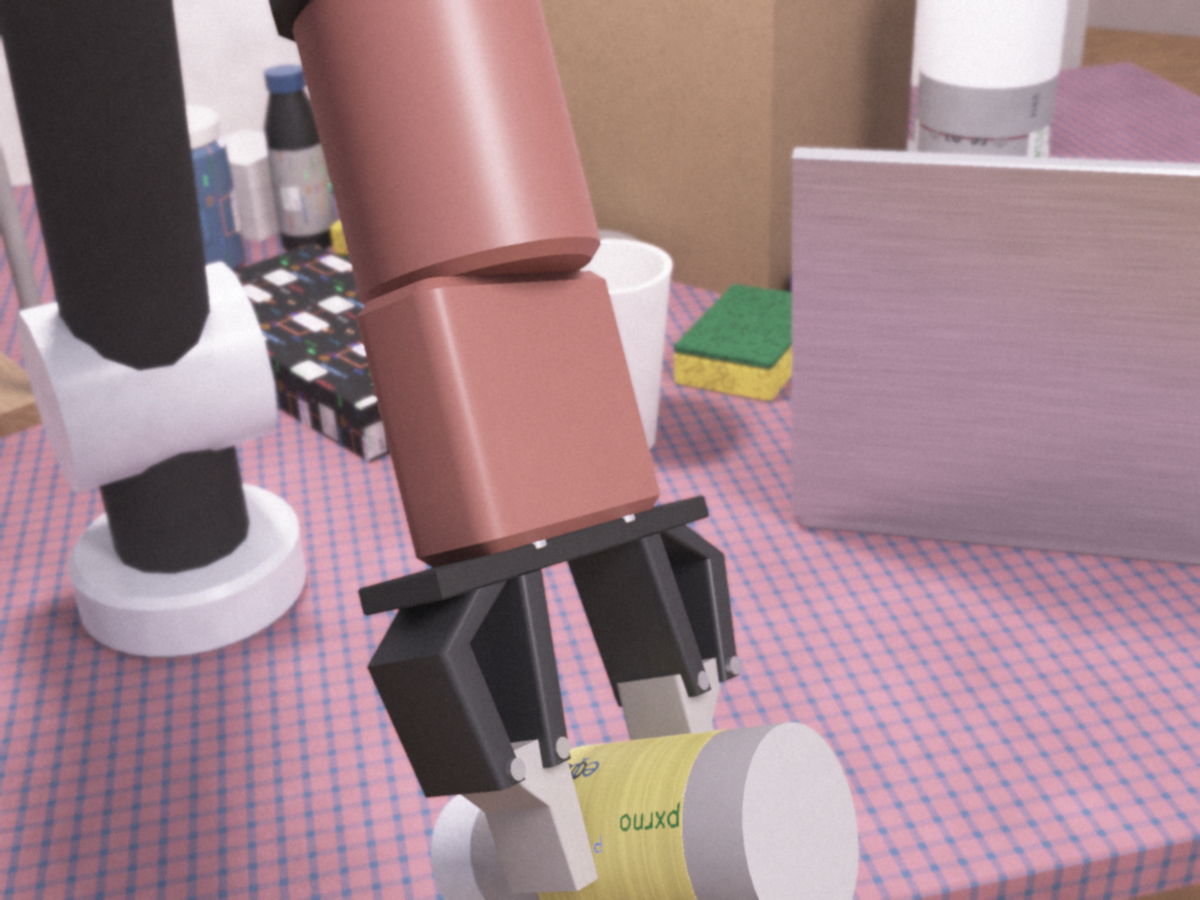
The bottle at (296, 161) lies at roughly 1098 mm from the camera.
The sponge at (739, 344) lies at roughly 906 mm from the camera.
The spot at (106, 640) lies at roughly 705 mm from the camera.
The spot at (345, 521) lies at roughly 802 mm from the camera.
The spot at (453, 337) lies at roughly 308 mm from the camera.
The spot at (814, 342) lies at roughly 697 mm from the camera.
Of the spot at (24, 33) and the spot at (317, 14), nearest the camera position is the spot at (317, 14).
